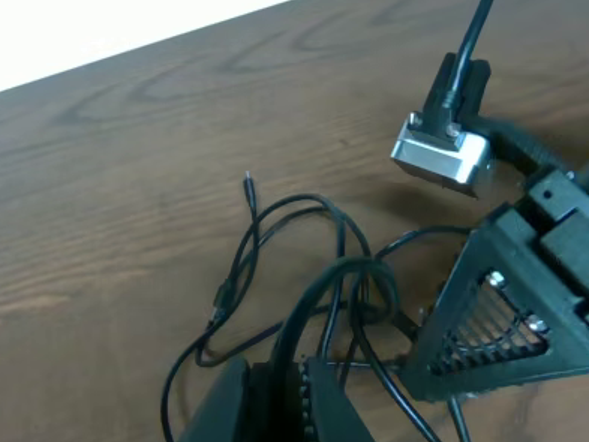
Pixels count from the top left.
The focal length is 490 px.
How far off is the spot at (454, 274) from whoever took this picture? Tell me briefly.
Approximately 20 centimeters.
Guess how far the spot at (549, 322) is from the lens. Tell me briefly.
Approximately 17 centimeters.
Give me the depth of the spot at (204, 197). Tell me briefly.
Around 46 centimeters.
Estimate how far the spot at (549, 322) lies from the spot at (204, 197) in the physical scene. Tell me briefly.
Somewhere around 34 centimeters.
How far is the spot at (149, 418) located from the spot at (454, 274)? Tell me briefly.
Roughly 26 centimeters.
How far away from the viewer does the spot at (586, 355) sit? Tell me briefly.
I'd estimate 17 centimeters.
